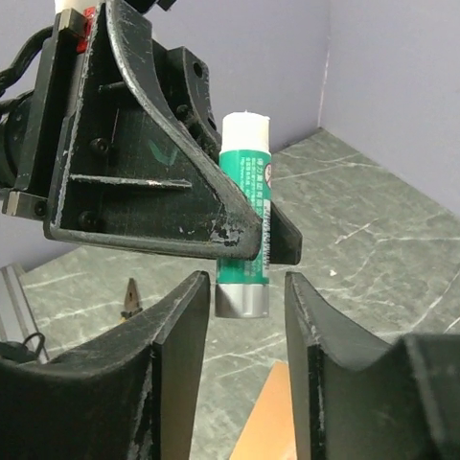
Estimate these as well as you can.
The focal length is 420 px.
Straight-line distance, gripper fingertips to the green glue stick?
Approx. 0.2 in.
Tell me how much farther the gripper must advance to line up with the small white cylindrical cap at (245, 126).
Approx. 1.8 in.
